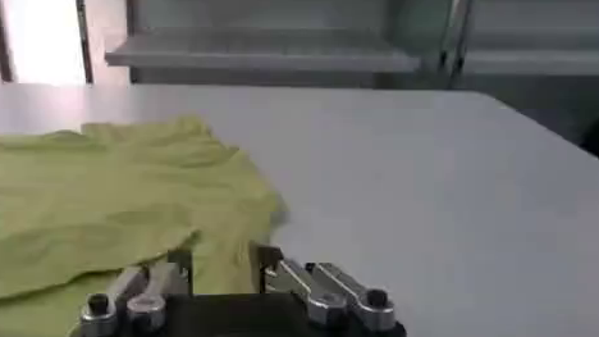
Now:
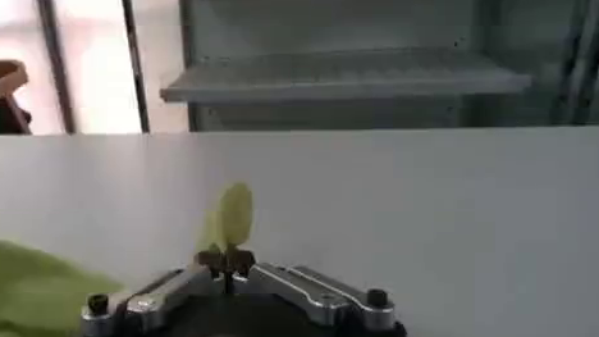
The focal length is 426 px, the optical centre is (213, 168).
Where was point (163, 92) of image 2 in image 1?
[107, 55]
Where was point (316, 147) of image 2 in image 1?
[237, 98]
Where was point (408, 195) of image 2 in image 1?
[298, 129]
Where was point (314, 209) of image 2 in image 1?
[230, 136]
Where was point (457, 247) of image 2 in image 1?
[322, 157]
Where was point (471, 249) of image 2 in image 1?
[331, 158]
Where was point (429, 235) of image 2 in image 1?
[306, 151]
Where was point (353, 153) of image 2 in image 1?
[265, 102]
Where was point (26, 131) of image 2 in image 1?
out of view
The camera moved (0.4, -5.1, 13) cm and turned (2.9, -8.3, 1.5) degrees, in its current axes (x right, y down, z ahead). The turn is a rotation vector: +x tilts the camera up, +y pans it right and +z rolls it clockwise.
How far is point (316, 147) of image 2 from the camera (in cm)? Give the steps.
Same point in image 1: (237, 98)
Lens distortion: small
Corrected for the turn = (237, 98) rotated by (-2.9, 8.3, -1.5) degrees = (298, 118)
Parallax in y = 118 - 147 = -29 px
Pixels from centre = 118 - 168 = -50 px
Depth = (focal length * move down - pixels from centre * move ahead) / parallax = (426 * (-5.1) - (-50) * 13) / (-29) = (-2172.6 - (-650)) / (-29) = -1522.6 / (-29) = 52.5 cm
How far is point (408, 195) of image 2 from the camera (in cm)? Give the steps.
Same point in image 1: (298, 129)
Lens distortion: small
Corrected for the turn = (298, 129) rotated by (-2.9, 8.3, -1.5) degrees = (363, 146)
Parallax in y = 146 - 195 = -49 px
Pixels from centre = 146 - 168 = -22 px
Depth = (focal length * move down - pixels from centre * move ahead) / parallax = (426 * (-5.1) - (-22) * 13) / (-49) = (-2172.6 - (-286)) / (-49) = -1886.6 / (-49) = 38.5 cm
